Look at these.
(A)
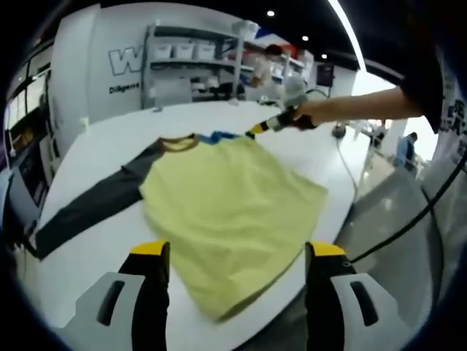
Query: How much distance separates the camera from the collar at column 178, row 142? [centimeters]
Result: 44.6 cm.
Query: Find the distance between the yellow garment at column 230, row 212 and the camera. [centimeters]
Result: 25.9 cm.
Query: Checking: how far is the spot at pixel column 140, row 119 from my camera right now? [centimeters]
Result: 67.1 cm.
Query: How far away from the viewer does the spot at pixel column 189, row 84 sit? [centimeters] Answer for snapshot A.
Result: 171.1 cm.
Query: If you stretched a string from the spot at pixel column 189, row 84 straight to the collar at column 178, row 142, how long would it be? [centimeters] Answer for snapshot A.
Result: 173.1 cm.
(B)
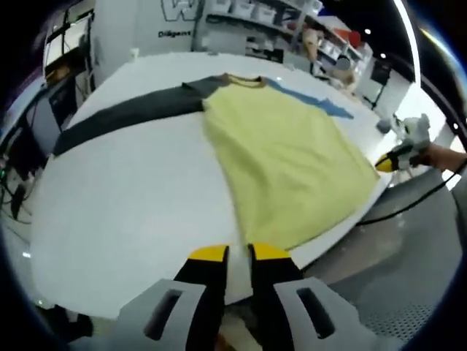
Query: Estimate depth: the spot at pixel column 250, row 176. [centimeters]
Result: 18.0 cm.
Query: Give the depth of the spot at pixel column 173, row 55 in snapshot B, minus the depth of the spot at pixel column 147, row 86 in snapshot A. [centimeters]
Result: -94.2 cm.
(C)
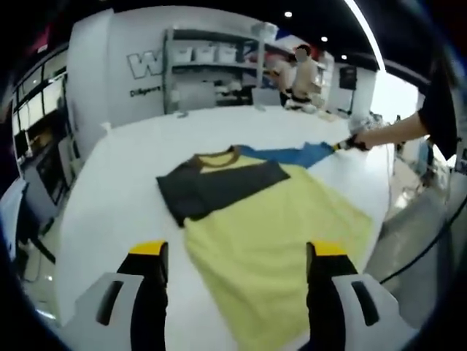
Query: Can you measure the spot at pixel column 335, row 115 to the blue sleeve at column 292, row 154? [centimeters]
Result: 163.6 cm.
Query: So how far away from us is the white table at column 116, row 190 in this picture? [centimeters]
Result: 30.9 cm.
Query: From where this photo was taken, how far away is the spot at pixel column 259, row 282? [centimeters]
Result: 17.4 cm.
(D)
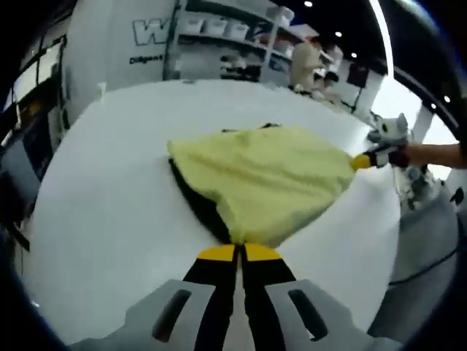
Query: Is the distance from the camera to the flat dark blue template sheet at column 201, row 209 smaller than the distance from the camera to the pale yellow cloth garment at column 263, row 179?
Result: Yep.
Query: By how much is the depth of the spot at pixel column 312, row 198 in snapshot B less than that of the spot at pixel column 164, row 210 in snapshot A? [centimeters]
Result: 5.5 cm.
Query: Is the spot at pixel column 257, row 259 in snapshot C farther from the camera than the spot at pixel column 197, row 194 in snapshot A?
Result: Nope.
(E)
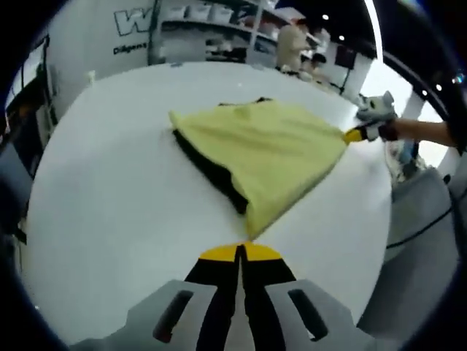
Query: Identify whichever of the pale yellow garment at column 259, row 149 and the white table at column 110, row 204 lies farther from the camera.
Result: The pale yellow garment.
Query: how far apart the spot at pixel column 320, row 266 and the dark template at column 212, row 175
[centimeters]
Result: 16.4 cm.
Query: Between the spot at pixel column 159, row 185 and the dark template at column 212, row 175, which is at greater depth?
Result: The dark template at column 212, row 175.
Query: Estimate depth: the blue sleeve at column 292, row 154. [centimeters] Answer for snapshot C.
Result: 49.8 cm.
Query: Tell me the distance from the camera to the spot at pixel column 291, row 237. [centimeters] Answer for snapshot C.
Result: 24.2 cm.
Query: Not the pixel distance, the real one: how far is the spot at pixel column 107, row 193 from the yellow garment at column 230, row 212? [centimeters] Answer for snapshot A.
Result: 26.5 cm.
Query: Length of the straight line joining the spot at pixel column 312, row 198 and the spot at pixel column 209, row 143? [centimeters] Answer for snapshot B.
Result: 15.5 cm.
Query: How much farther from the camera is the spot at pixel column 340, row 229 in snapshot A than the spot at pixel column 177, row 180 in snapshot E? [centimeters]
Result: 8.2 cm.
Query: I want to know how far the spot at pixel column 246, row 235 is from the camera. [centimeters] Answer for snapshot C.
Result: 24.4 cm.
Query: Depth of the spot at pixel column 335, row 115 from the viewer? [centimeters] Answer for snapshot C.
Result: 155.6 cm.
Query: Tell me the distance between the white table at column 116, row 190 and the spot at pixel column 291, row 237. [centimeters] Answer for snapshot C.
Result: 41.1 cm.
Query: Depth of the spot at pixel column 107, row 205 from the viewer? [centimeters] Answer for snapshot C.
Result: 26.4 cm.
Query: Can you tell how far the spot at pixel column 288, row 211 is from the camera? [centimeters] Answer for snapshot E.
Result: 16.9 cm.
